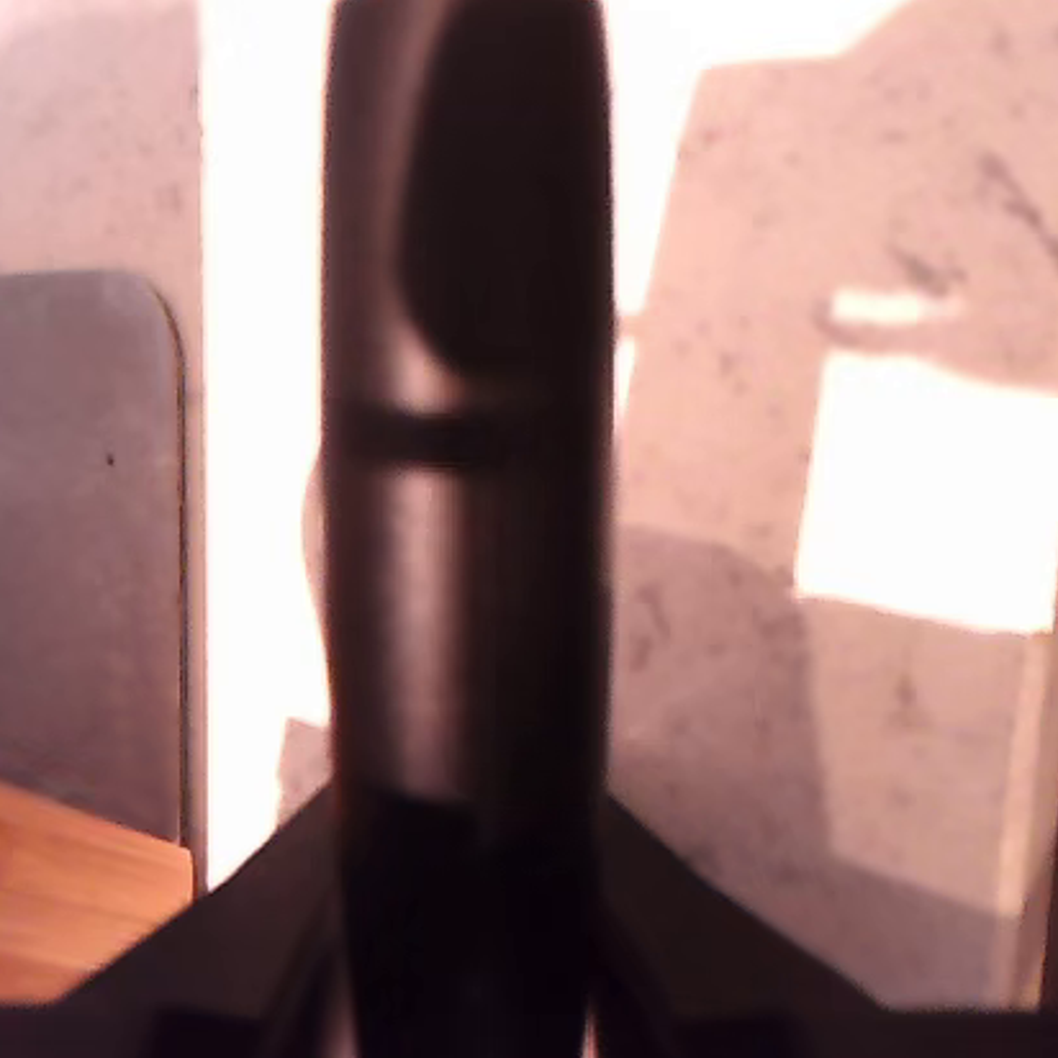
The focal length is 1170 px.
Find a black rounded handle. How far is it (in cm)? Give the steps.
Location: (466, 419)
Endpoints: (324, 555), (607, 555)
Apparent span = 607 − 324 = 283 px
Real span ≈ 1.7 cm
Distance from the camera = focal length × real span ÷ apparent span = 1170 × 1.7 ÷ 283 = 7.0 cm
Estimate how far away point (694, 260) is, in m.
0.13
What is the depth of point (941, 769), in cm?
11.2
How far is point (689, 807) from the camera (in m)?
0.12
